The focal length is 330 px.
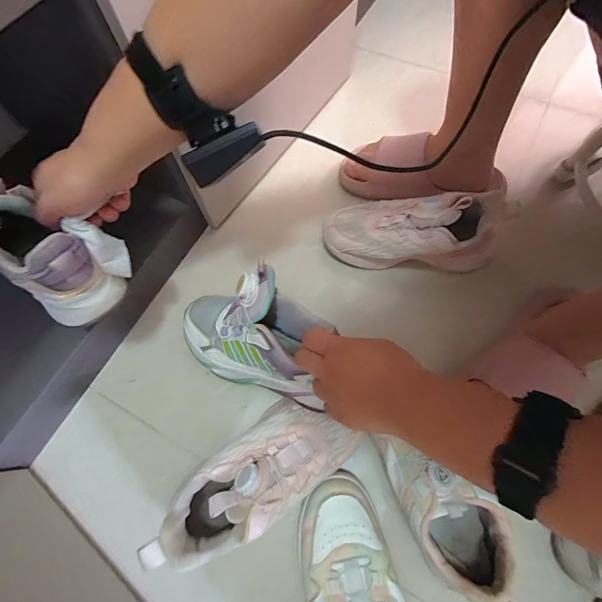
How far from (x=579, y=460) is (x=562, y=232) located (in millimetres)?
421

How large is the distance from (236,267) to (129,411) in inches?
9.84

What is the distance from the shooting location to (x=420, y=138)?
1.624ft

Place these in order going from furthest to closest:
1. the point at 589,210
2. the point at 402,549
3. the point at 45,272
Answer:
1. the point at 589,210
2. the point at 402,549
3. the point at 45,272

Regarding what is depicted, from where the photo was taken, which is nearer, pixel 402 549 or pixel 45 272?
pixel 45 272

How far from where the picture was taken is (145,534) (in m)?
0.366

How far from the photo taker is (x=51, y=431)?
428mm

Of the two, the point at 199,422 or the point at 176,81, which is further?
the point at 199,422

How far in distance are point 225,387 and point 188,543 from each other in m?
0.180

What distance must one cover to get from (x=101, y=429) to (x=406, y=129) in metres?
0.702

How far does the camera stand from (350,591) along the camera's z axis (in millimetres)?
309

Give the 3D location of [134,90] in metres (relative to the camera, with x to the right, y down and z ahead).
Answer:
(-0.125, -0.158, 0.248)

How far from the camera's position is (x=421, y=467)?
13.10 inches

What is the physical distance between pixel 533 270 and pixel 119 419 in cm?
61.0

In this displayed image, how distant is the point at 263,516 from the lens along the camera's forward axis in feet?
1.017

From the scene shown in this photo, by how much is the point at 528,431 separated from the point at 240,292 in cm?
26.8

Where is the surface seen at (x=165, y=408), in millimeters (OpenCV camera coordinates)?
(-181, 143, 441)

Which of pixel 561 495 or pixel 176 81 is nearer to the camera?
pixel 561 495

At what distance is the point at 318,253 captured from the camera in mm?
520

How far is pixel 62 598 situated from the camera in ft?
1.792

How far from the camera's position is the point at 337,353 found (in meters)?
0.299

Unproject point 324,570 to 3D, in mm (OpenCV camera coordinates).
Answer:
(23, 263, 322)

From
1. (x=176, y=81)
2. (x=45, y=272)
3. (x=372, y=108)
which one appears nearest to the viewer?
(x=176, y=81)
